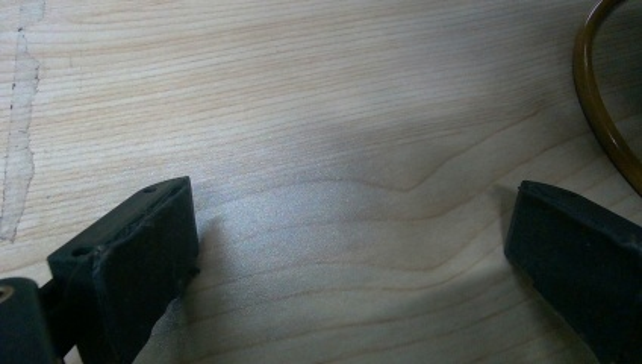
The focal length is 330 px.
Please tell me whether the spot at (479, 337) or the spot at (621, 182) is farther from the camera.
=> the spot at (621, 182)
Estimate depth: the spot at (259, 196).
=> 0.116 m
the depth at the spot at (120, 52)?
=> 0.141 m
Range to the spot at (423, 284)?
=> 0.105 m
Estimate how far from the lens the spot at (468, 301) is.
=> 0.103 m
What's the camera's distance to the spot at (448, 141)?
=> 0.125 m
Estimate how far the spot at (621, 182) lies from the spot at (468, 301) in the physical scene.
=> 0.076 m
